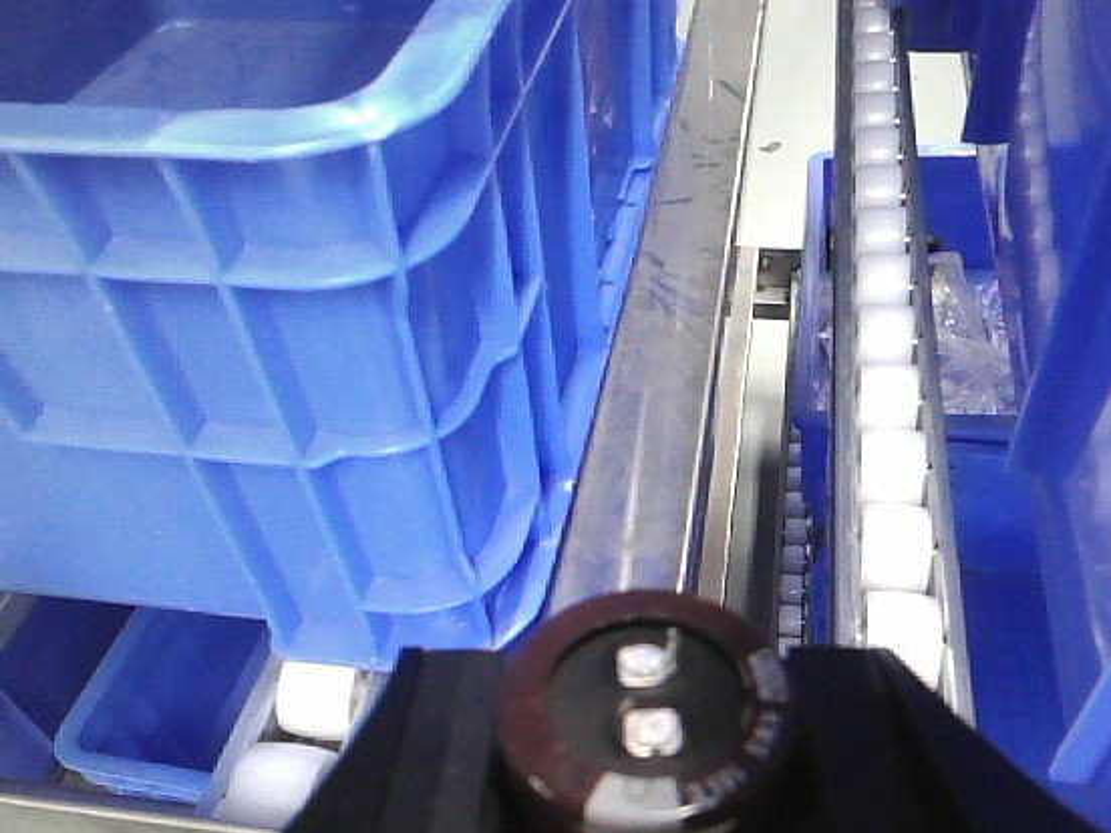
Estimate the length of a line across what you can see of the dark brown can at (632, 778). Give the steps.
Real span ≈ 2.4 cm
Edges: (510, 778), (777, 778)
Apparent span = 777 - 510 = 267 px
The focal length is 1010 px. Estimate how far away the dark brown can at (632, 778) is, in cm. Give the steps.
Depth = focal length · real span / apparent span = 1010 · 2.4 / 267 = 9.1 cm
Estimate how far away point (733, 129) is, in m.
0.464
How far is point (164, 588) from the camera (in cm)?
28.0
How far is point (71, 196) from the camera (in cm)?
17.3
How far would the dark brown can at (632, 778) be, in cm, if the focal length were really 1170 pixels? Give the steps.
Depth = focal length · real span / apparent span = 1170 · 2.4 / 267 = 10.5 cm
